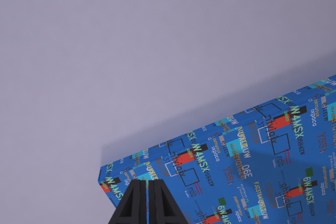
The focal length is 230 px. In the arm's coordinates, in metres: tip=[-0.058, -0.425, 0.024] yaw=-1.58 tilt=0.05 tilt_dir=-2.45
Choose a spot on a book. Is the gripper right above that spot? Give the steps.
Book: pixel (259, 168)
Spot straight below the gripper: (141, 107)
Error right in the picture ≈ 0.087 m
Error up in the picture ≈ -0.045 m
Picture right, in the arm's axes = (cos(yaw), sin(yaw)) = (cos(-1.58), sin(-1.58)) = (-0.009, -1.000)
Picture up, in the arm's axes = (-sin(yaw), cos(yaw)) = (1.000, -0.009)
Move = error right × picture right + error up × picture up = 0.087 × (-0.009, -1.000) + (-0.045) × (1.000, -0.009) = (-0.046, -0.087) m
Goal = tip + move = (-0.058, -0.425) + (-0.046, -0.087) = (-0.104, -0.512) m
Length of the move = √((-0.046)² + (-0.087)²) = 0.098 m
Lined up (within 0.02 m)? 0.098 ≥ 0.02, so no
